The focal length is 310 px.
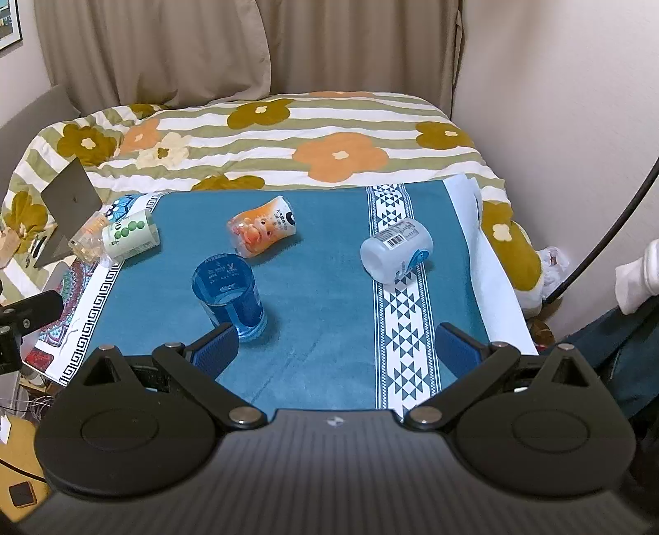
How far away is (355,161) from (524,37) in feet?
2.40

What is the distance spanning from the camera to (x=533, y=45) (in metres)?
0.63

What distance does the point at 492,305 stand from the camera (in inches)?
11.98

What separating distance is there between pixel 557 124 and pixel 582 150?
0.12 metres

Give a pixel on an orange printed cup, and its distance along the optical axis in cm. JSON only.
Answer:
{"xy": [262, 231], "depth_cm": 38.7}

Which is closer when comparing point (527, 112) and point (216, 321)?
point (216, 321)

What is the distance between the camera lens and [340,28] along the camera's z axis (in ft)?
3.74

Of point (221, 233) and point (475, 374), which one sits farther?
point (221, 233)

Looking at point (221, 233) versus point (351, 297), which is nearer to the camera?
point (351, 297)

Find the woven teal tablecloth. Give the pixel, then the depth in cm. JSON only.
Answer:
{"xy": [329, 288], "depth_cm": 38.5}

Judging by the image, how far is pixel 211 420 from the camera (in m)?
0.05

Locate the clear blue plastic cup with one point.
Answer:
(229, 296)

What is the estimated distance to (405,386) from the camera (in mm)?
299

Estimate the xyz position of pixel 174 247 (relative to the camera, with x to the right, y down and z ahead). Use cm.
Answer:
(-24.8, -1.3, 43.5)

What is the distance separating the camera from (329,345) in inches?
13.12

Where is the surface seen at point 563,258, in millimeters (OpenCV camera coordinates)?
(657, 8, 699)

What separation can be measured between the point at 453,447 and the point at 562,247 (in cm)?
91.8

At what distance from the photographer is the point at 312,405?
11.33 inches

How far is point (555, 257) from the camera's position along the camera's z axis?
724mm

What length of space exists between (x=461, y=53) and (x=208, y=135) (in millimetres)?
1172

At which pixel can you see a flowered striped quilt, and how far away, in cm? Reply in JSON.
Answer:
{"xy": [329, 136], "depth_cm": 98.7}
